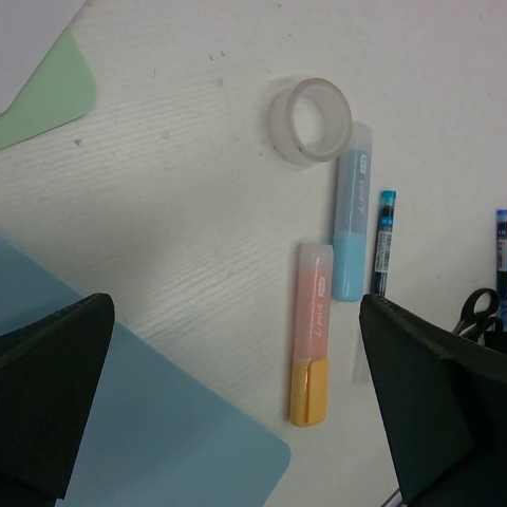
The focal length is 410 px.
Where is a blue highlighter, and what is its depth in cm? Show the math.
Position in the image: (355, 161)
Endpoints: (346, 301), (356, 123)
Span in pixels = √((356 - 346)² + (301 - 123)²) = 178 px
Actual span ≈ 11.7 cm
Depth = focal length × actual span / span in pixels = 410 × 11.7 / 178 = 26.9 cm
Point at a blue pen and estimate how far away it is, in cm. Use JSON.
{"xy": [503, 213], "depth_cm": 38.8}
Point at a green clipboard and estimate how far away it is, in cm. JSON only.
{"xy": [56, 95], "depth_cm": 18.5}
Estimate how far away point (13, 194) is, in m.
0.18
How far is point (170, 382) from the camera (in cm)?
21.4
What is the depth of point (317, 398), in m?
0.26
